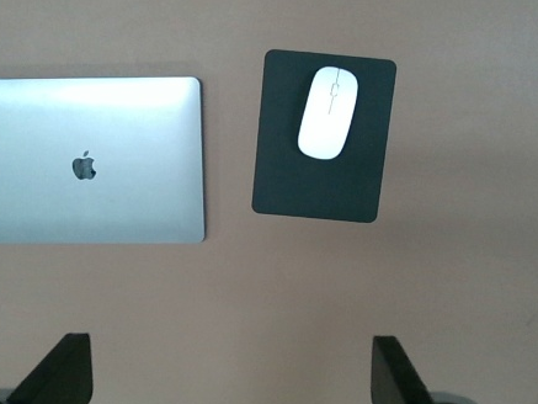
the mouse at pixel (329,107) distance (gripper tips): 17.6 inches
